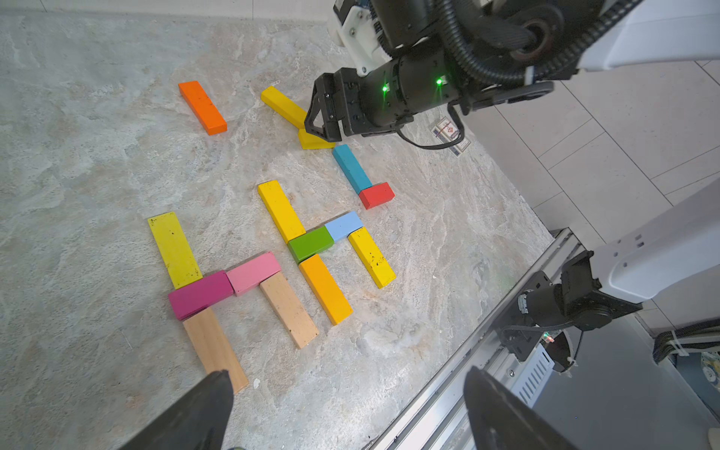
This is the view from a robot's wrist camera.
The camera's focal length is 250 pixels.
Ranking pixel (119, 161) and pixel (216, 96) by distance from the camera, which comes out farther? Pixel (216, 96), it's more distant.
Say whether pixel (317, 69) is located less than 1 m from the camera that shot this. yes
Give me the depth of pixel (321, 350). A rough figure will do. The camera is 0.31 m from pixel (321, 350).
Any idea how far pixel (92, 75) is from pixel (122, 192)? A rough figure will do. Straight line: 0.18 m.
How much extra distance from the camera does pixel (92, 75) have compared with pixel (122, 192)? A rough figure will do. Close to 0.05 m.
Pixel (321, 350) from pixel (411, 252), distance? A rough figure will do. Approximately 0.21 m.
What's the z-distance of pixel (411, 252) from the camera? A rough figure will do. That's 0.42 m.
